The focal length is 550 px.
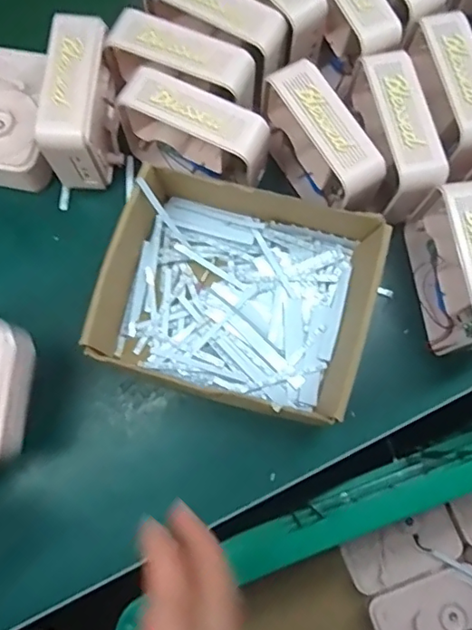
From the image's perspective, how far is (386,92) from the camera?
17.27 inches

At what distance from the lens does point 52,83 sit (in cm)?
44.1

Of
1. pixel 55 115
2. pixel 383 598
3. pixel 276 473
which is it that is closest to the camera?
pixel 55 115

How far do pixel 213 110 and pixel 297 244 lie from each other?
0.470 feet

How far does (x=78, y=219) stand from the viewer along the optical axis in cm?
52.7

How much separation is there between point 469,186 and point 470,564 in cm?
41.9

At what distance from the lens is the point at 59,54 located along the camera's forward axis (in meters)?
0.443

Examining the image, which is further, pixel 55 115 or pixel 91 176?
pixel 91 176

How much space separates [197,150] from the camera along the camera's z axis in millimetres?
477

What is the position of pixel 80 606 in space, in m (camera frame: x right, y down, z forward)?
(-0.125, 0.234, 0.448)

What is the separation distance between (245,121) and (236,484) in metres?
0.308

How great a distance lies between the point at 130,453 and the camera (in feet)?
1.588

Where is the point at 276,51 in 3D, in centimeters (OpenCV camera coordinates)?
(3.5, -22.9, 46.6)

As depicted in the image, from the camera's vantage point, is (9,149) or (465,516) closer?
(9,149)

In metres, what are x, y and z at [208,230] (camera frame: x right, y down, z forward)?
(-0.025, -0.079, 0.507)

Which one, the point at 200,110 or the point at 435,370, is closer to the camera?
the point at 200,110

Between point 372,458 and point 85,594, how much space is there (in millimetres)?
369

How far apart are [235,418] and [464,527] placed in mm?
320

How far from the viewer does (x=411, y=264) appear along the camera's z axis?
512mm

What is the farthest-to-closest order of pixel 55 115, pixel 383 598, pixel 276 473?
pixel 383 598
pixel 276 473
pixel 55 115

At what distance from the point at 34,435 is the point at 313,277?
0.285m

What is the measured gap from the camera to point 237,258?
1.662 ft

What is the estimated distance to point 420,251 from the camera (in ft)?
1.665
